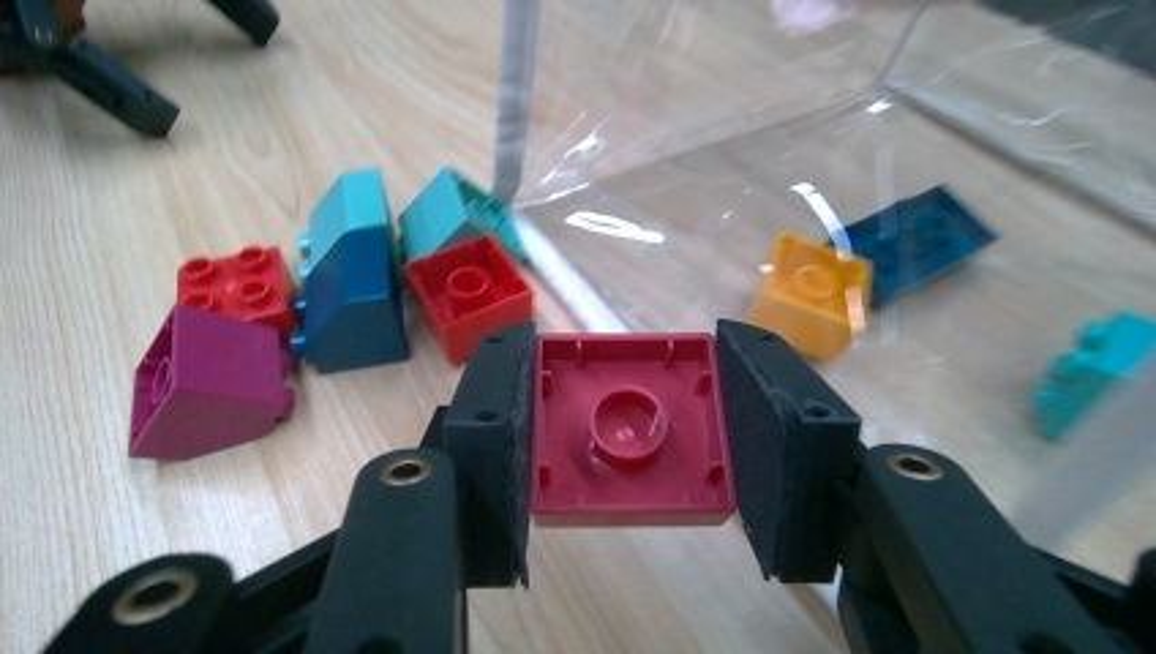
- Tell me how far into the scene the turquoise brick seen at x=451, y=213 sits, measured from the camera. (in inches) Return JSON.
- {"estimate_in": 7.9}
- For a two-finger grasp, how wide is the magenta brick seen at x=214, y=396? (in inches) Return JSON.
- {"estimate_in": 1.9}
